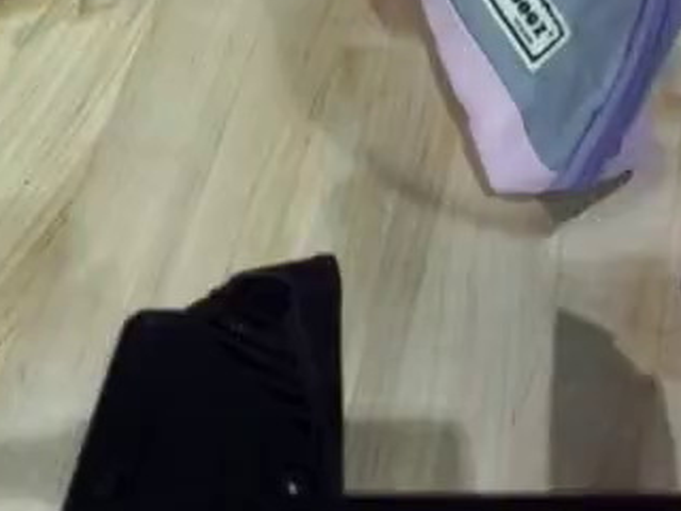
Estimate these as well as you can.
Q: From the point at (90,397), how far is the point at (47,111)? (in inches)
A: 4.5
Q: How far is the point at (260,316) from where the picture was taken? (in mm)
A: 166
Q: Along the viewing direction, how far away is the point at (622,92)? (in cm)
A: 26.4
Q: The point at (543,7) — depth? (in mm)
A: 273
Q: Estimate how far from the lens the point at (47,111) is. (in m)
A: 0.306
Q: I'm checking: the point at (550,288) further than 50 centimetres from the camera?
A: No.
